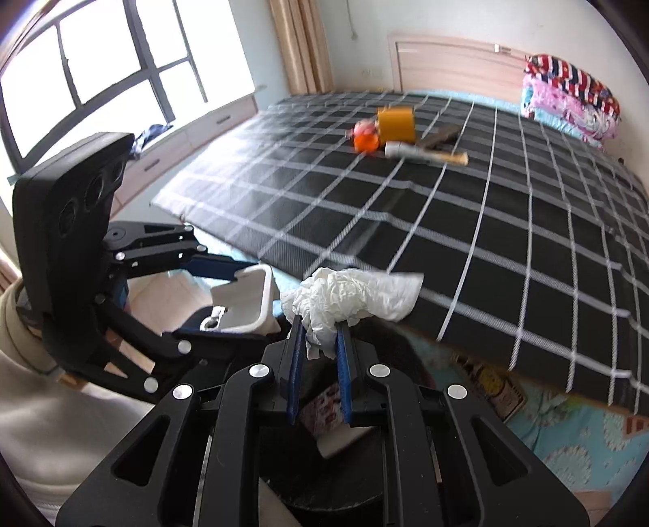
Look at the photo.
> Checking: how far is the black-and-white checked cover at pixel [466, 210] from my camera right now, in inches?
7.2 inches
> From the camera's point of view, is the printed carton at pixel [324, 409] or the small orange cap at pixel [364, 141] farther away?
the printed carton
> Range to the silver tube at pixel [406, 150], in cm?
23.8 centimeters
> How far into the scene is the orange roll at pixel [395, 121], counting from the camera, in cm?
23.5 centimeters
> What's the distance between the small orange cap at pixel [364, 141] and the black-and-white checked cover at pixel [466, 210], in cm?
15.2 centimeters
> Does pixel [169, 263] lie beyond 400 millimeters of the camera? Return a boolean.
false
